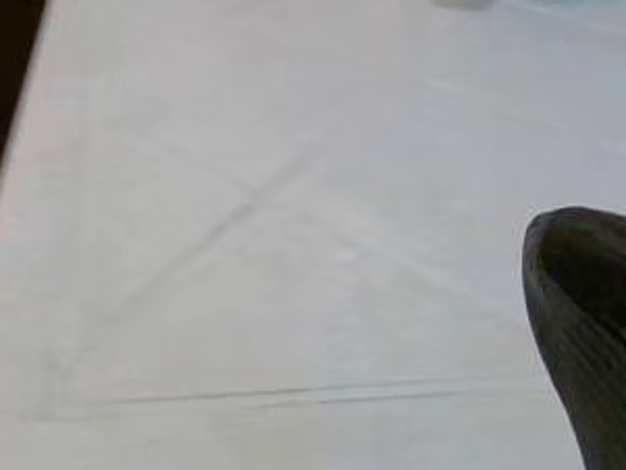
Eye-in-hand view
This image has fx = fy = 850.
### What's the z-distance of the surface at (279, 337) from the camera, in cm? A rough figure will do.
23cm

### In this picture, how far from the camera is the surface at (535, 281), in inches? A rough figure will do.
4in

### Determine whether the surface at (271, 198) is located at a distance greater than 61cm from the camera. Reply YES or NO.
NO

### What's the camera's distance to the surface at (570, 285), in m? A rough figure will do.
0.10m

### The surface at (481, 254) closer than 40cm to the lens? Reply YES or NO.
YES

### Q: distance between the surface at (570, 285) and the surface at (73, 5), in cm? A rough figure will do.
40cm

